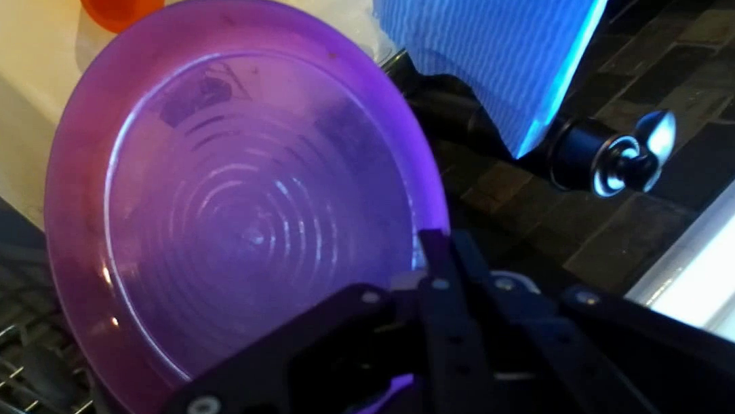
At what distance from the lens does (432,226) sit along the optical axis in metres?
0.192

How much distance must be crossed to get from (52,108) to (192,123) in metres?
0.408

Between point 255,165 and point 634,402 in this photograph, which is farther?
point 255,165

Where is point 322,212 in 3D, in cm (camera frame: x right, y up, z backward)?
(-1.8, -0.2, -19.7)

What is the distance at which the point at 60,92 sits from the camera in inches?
19.77

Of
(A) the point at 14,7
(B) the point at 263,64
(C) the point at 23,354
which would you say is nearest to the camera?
(B) the point at 263,64

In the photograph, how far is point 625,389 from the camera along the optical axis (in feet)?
0.277

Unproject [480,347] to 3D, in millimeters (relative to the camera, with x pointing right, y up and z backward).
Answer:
(22, -27, -96)

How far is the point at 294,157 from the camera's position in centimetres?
19.6

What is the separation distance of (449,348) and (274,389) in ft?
0.110

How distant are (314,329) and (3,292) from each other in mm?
349

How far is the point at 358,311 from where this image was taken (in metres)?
0.114

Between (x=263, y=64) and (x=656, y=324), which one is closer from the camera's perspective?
(x=656, y=324)

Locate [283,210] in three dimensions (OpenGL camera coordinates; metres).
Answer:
(-0.034, -0.001, -0.197)

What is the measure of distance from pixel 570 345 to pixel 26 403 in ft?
1.410

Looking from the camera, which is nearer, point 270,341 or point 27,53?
point 270,341

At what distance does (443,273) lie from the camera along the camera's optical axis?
0.451ft

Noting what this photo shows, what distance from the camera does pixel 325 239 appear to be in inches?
7.74

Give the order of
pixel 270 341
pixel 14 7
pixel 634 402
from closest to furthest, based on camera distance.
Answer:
1. pixel 634 402
2. pixel 270 341
3. pixel 14 7

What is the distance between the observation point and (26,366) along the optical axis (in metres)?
0.367

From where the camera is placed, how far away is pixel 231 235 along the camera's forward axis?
0.643 ft

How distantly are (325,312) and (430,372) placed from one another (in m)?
0.033

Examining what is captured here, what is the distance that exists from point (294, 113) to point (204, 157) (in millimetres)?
39
